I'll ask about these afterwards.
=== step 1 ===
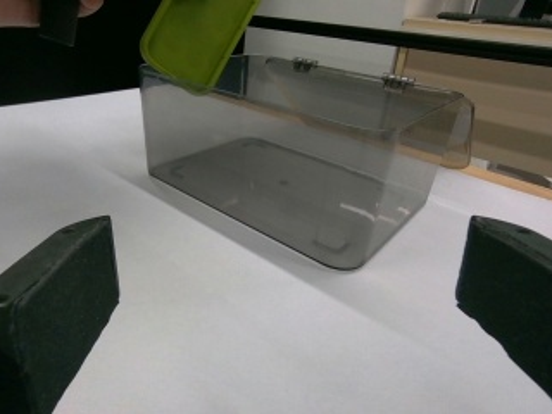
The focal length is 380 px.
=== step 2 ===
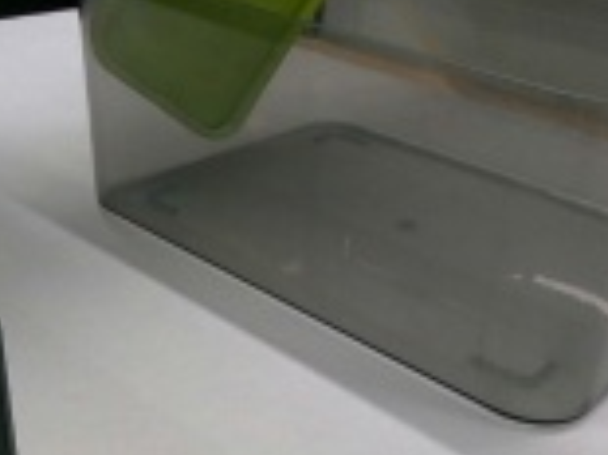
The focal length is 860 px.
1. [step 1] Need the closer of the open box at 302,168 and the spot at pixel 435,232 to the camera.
open box at 302,168
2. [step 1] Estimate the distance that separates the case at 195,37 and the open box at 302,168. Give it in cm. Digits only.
18.0
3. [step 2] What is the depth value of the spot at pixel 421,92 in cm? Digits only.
23.2
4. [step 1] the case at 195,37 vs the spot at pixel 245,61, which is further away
spot at pixel 245,61
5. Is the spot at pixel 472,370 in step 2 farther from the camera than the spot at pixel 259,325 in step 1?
Yes
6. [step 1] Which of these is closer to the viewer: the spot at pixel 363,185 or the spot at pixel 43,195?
spot at pixel 363,185
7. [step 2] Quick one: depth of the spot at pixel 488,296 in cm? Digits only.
23.8
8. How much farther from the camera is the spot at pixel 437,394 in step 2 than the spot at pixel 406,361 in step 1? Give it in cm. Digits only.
6.2
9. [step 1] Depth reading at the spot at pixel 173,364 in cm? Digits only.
17.6
